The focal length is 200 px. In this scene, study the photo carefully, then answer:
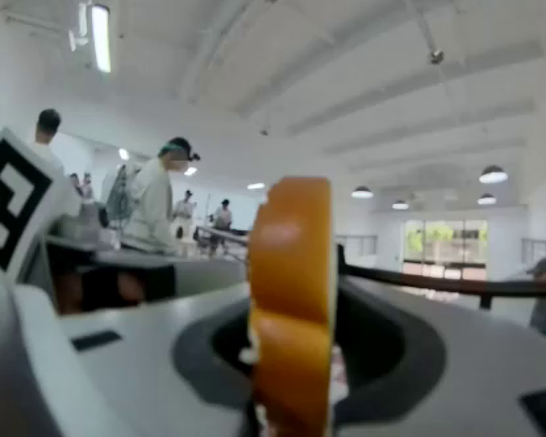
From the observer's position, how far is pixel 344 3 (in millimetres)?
1270

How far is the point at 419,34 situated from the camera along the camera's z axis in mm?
1343

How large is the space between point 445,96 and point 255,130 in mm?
3907

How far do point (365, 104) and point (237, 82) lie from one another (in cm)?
233.4

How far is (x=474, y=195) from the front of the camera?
3941 millimetres

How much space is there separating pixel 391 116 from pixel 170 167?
384.2cm

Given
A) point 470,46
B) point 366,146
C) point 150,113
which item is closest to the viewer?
point 470,46

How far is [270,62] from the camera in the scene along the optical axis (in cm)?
240.8

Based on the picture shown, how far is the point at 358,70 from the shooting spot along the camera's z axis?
228.4cm

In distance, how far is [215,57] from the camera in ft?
6.877

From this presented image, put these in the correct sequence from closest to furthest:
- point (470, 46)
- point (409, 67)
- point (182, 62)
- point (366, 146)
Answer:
point (470, 46), point (409, 67), point (182, 62), point (366, 146)

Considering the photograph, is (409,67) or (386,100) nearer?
(409,67)

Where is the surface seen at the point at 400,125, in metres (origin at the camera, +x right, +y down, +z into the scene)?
(2.648, -1.902, 3.286)

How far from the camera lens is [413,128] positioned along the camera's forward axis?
323.7 centimetres

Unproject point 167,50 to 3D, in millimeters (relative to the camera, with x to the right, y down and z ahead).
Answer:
(-1679, -2344, 2187)

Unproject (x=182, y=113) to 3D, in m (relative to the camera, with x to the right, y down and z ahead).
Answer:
(-1.949, -2.064, 3.646)

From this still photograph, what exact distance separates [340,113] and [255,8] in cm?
254.7

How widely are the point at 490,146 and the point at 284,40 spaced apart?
15.989 feet

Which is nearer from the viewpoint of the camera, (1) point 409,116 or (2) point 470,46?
(2) point 470,46

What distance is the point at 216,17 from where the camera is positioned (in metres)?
1.543

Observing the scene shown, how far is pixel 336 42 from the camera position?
183.3 cm

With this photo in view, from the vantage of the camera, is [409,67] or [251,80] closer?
[409,67]

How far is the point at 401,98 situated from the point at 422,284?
3293 mm
